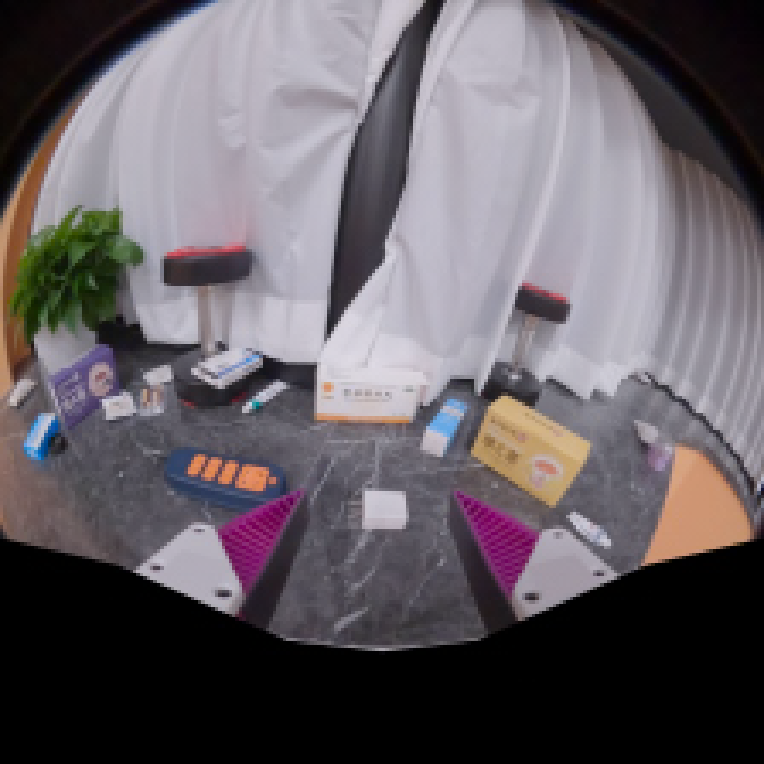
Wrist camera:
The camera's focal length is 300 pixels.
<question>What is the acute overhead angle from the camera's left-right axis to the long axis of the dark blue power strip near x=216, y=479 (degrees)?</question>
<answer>2 deg</answer>
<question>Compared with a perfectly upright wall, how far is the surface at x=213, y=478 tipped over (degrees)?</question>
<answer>85 deg</answer>
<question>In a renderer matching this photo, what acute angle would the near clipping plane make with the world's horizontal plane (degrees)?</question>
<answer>61 deg</answer>
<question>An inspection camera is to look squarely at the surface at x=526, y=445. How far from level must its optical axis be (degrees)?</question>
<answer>1 deg</answer>
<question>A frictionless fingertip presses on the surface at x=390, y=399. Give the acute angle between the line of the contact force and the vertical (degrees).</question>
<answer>88 deg</answer>
